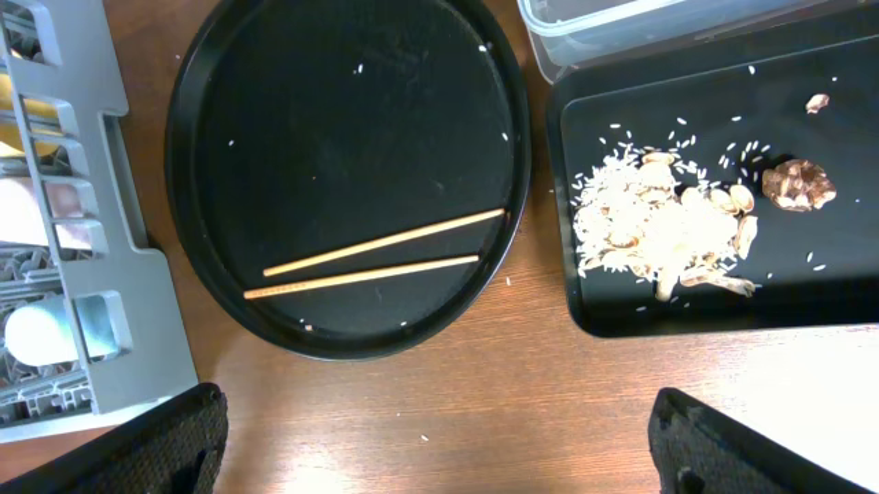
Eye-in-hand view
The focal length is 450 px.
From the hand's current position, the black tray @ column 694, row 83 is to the right.
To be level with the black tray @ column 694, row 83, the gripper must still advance 26.7 centimeters.
